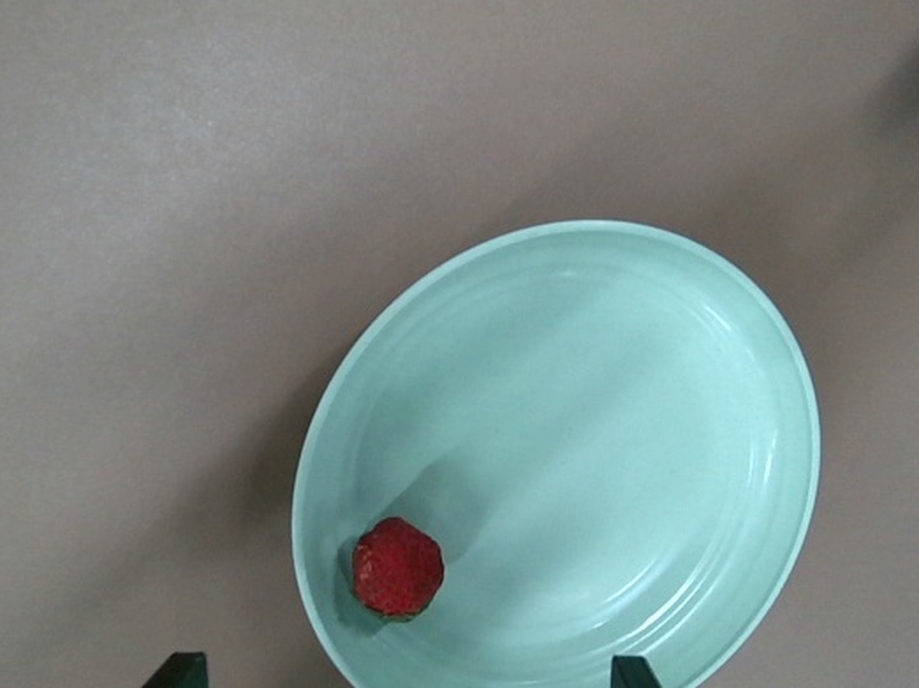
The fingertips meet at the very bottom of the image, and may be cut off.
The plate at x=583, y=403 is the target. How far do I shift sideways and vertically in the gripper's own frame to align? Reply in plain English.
It's 5.8 cm right and 5.7 cm up.
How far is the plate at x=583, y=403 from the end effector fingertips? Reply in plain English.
Looks like 12.4 cm.
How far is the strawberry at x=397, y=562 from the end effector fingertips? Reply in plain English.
Looks like 6.4 cm.
